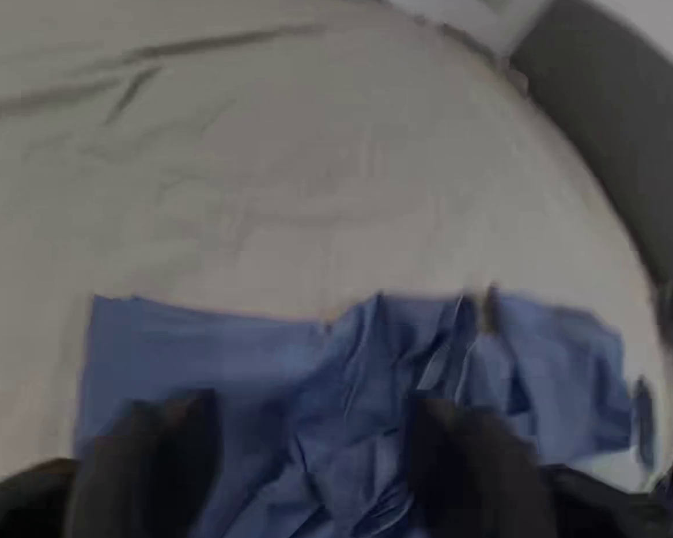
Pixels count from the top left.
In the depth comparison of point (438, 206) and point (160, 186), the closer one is point (160, 186).
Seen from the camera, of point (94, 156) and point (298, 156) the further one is point (298, 156).
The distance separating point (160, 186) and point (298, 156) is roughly 0.117 meters.
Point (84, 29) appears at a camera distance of 0.234 meters.
